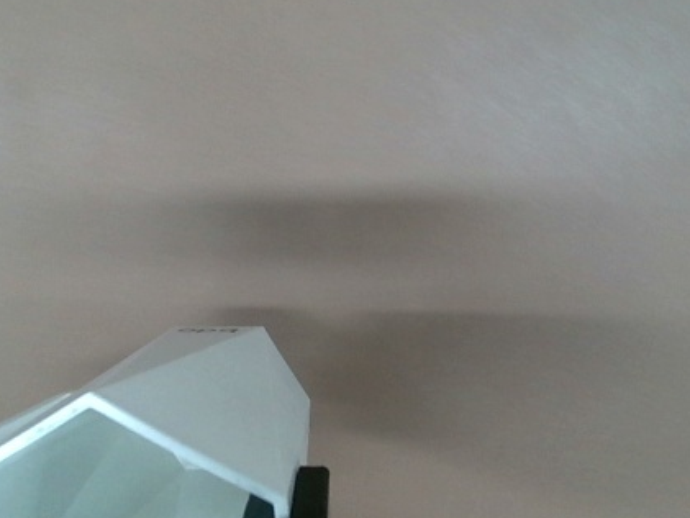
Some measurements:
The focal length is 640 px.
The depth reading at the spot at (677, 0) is 24 centimeters.
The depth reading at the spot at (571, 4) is 24 centimeters.
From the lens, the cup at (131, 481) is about 19 centimeters away.
